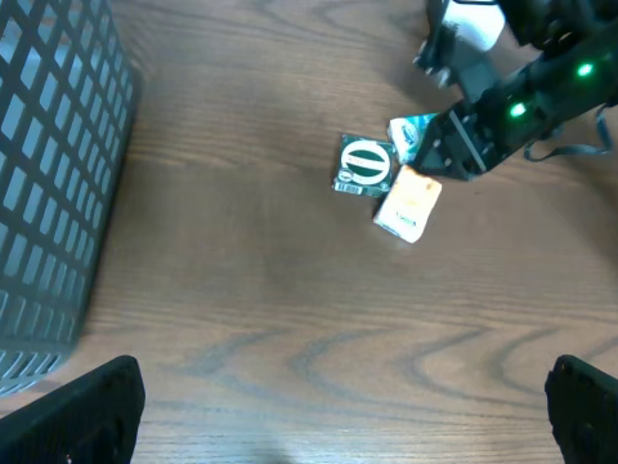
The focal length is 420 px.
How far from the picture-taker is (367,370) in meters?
0.422

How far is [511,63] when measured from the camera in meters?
0.570

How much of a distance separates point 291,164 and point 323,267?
0.129 m

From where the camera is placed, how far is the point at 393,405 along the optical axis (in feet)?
1.353

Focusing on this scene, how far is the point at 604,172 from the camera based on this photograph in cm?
52.0

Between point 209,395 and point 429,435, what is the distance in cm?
21.9

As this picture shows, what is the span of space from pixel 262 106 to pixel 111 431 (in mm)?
474

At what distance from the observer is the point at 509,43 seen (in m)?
0.583

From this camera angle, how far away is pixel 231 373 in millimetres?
415

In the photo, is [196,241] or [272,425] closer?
[272,425]

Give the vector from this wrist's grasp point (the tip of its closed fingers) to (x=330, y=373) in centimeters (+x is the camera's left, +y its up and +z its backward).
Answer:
(-1.5, -10.8, -32.5)

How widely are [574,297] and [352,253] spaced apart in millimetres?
266

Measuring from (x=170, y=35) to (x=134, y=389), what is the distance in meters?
0.551

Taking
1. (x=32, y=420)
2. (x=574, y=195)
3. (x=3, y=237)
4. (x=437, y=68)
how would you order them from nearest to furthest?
1. (x=32, y=420)
2. (x=3, y=237)
3. (x=437, y=68)
4. (x=574, y=195)

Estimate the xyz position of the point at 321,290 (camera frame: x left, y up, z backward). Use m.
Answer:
(-0.014, -0.062, -0.447)

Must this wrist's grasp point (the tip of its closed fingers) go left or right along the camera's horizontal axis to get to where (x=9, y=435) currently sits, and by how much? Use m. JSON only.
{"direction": "left", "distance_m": 0.050}

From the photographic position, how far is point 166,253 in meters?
0.451

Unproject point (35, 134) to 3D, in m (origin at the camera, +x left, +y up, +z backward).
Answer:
(0.179, 0.064, -0.287)

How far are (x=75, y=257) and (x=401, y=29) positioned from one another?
495 millimetres

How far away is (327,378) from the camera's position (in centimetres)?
41.8

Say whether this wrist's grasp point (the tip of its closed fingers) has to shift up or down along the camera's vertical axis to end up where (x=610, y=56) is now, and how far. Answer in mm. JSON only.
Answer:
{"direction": "up", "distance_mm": 144}

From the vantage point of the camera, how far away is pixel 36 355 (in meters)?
0.335

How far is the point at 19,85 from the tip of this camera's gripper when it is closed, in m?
0.275

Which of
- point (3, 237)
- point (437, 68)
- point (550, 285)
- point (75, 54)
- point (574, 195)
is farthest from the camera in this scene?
point (574, 195)

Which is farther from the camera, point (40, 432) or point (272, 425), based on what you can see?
point (272, 425)

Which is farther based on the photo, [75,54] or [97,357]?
[97,357]

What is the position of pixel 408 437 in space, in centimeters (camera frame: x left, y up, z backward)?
(-9.9, -20.2, -40.3)
